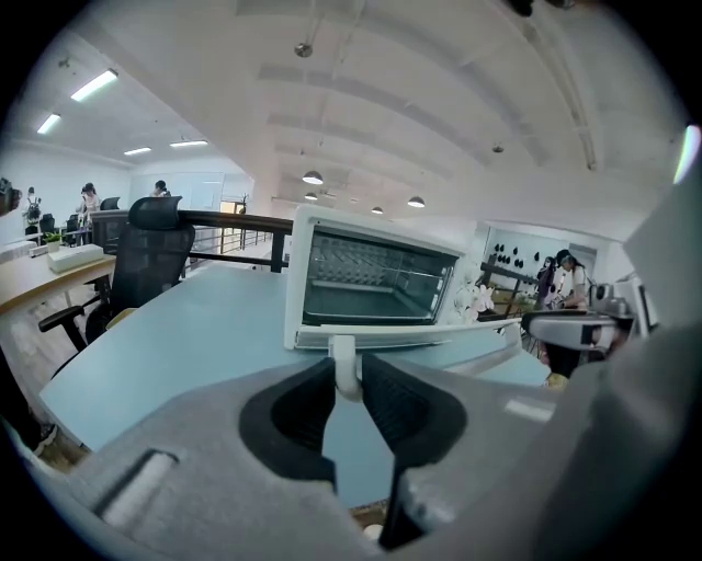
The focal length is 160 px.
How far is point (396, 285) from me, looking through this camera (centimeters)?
Approximately 54.8cm.
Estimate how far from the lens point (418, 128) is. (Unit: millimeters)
Approximately 2686mm.
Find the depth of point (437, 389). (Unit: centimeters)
Approximately 5.6cm.
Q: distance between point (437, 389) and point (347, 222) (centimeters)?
Approximately 22.8cm.
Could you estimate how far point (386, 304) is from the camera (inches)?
Approximately 17.3in.
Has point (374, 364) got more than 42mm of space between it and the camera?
Yes.
